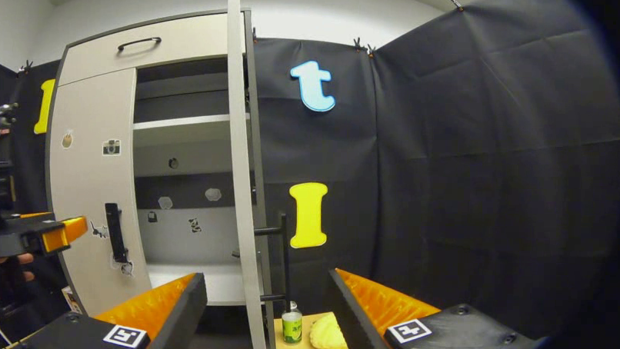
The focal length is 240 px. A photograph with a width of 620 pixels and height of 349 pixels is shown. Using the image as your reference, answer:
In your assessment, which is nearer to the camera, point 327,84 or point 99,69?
point 99,69

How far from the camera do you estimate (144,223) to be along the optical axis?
53.8cm

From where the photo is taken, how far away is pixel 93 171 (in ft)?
1.017

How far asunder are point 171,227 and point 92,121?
0.407m

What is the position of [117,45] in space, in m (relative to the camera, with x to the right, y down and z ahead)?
(-0.403, -0.342, 0.290)

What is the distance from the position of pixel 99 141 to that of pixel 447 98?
102.5 centimetres

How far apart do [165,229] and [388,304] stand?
0.655 m

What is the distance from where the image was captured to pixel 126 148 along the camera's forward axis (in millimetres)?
329

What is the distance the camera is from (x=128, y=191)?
13.07 inches

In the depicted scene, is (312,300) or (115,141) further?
(312,300)

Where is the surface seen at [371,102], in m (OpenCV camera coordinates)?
(0.291, -0.357, 0.967)

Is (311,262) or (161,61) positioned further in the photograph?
(311,262)

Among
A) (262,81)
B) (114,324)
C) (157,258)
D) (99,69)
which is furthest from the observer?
(262,81)

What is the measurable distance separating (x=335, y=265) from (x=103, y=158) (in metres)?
0.966

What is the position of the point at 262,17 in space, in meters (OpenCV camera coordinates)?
(-0.165, -0.839, 0.822)

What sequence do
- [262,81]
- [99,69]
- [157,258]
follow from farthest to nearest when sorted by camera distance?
[262,81] > [157,258] > [99,69]

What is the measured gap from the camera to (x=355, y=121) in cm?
94.5

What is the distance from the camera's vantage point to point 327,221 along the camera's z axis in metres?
0.930

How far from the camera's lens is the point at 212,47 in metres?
0.356

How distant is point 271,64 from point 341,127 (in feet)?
1.332

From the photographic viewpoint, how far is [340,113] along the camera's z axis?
0.923 metres

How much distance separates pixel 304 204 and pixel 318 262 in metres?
0.298

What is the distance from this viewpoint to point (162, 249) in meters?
0.556
